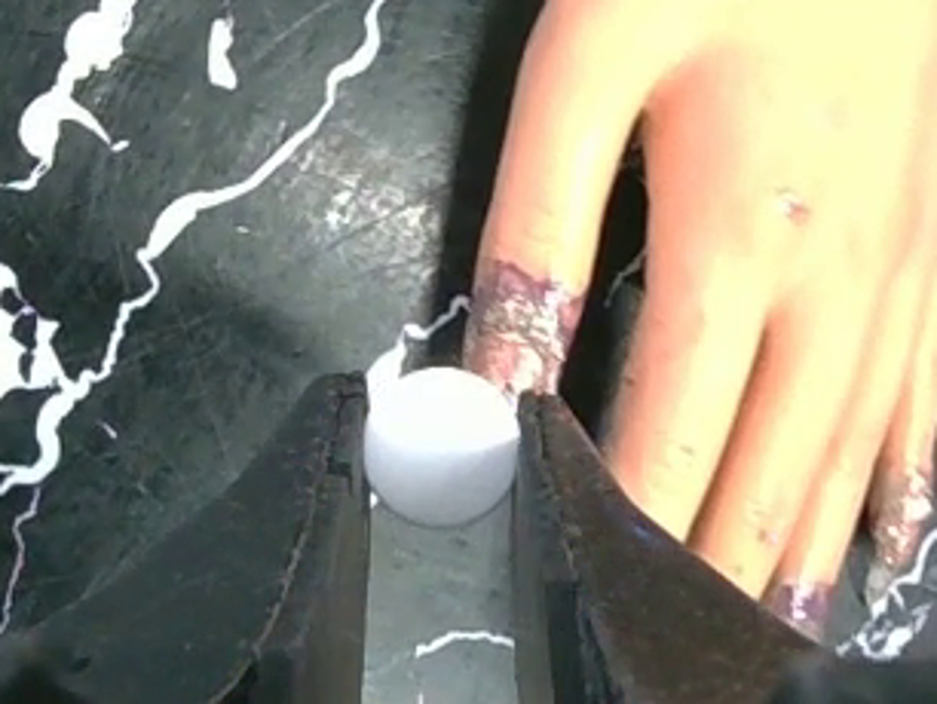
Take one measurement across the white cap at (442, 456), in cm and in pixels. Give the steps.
Actual span ≈ 1.5 cm
Edge pixels: (442, 368), (442, 524)
Span in the image = 524 − 368 = 156 px
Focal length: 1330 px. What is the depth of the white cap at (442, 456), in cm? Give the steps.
Distance = focal length × actual span ÷ span in the image = 1330 × 1.5 ÷ 156 = 12.8 cm
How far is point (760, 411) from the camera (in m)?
0.21
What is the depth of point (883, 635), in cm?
24.7
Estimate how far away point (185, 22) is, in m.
0.21
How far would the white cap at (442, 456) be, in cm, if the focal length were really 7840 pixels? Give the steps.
Distance = focal length × actual span ÷ span in the image = 7840 × 1.5 ÷ 156 = 75.4 cm
